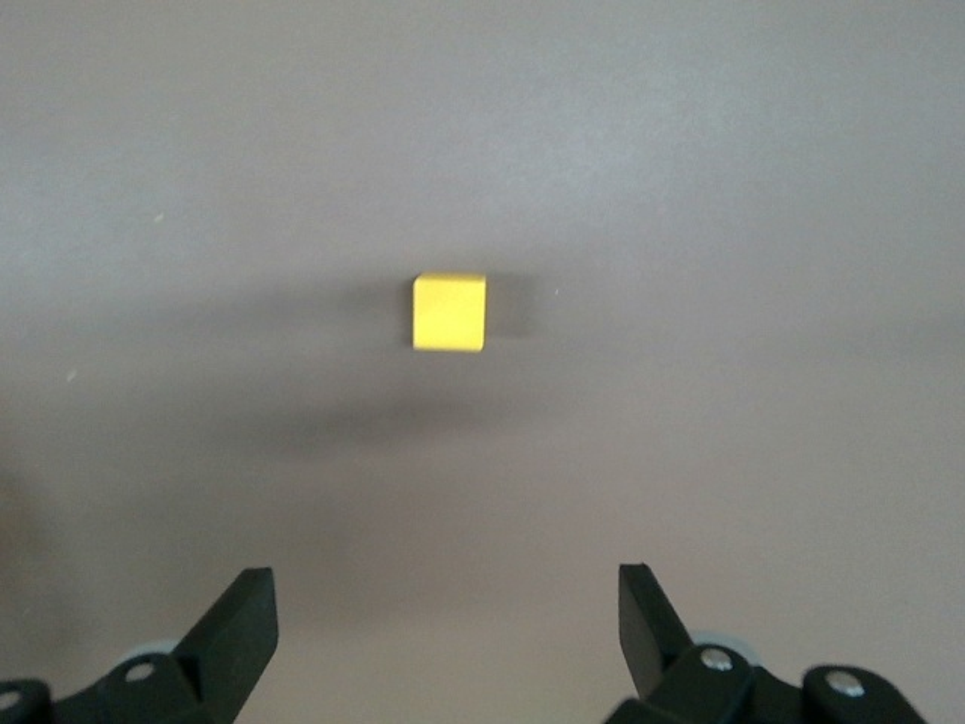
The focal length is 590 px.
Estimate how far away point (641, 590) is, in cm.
13.3
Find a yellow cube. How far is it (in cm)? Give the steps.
Pixel: (447, 300)
Edges: (449, 273), (449, 350)
Span in pixels = 350 - 273 = 77 px
Actual span: about 5.6 cm
Distance = focal length * actual span / span in pixels = 590 * 5.6 / 77 = 42.9 cm
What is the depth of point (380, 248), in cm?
45.0
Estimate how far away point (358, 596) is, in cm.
52.8
